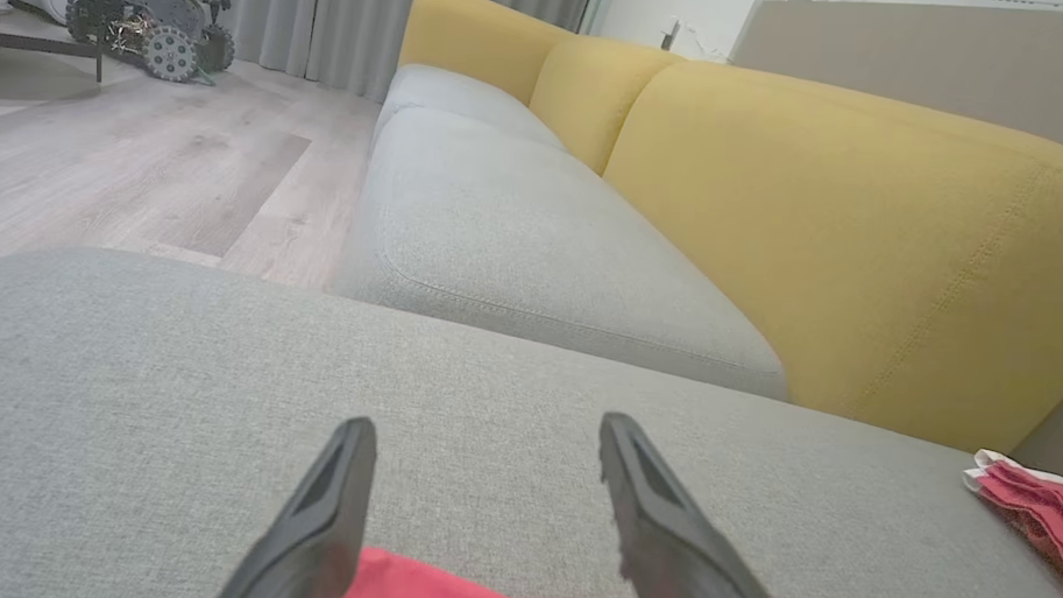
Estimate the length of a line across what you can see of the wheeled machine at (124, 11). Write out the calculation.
True size ≈ 61.3 cm
Edges: (65, 11), (222, 11)
Size in pixels = 222 - 65 = 157 px
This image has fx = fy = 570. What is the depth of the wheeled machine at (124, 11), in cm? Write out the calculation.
Depth = focal length · true size / size in pixels = 570 · 61.3 / 157 = 222.6 cm
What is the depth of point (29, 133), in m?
1.41
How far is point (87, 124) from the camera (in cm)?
158.6
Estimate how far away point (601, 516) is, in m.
0.29
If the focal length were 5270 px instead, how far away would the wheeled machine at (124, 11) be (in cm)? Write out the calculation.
Depth = focal length · true size / size in pixels = 5270 · 61.3 / 157 = 2057.6 cm
